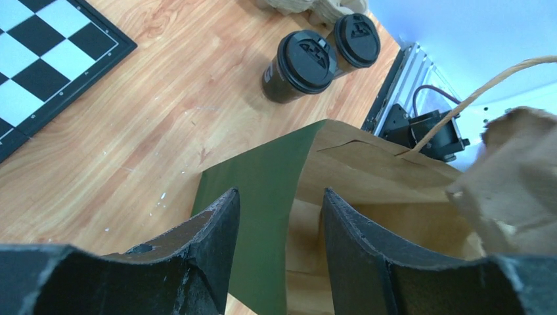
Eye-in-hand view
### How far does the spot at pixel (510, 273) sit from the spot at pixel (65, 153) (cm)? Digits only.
39.0

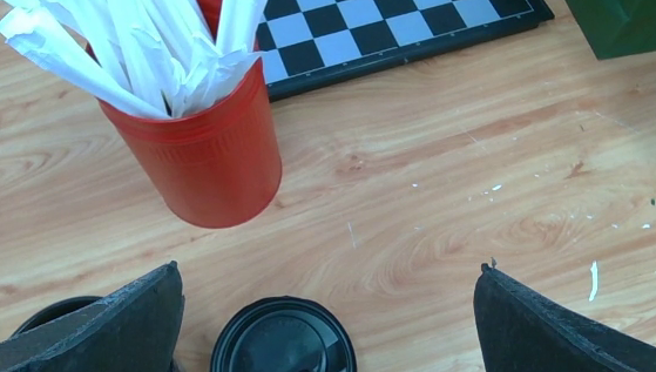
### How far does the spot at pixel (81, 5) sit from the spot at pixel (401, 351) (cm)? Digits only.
30.0

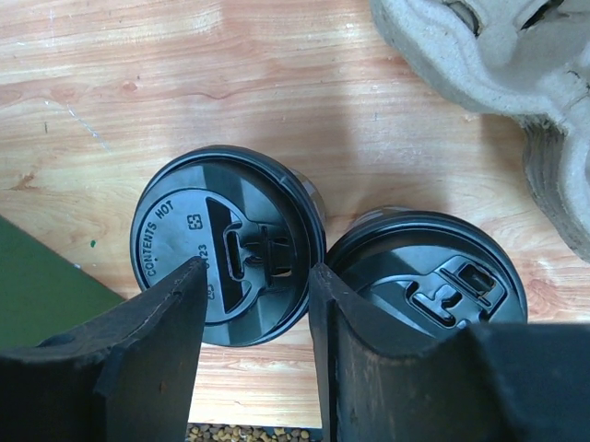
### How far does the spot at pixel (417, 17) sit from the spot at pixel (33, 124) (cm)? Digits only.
25.8

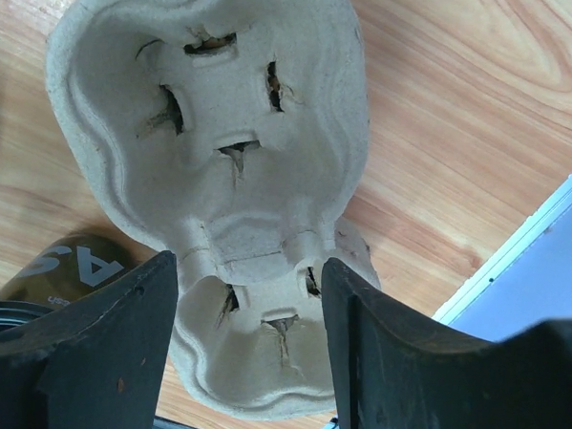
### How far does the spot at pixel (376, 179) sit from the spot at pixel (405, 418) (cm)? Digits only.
19.4

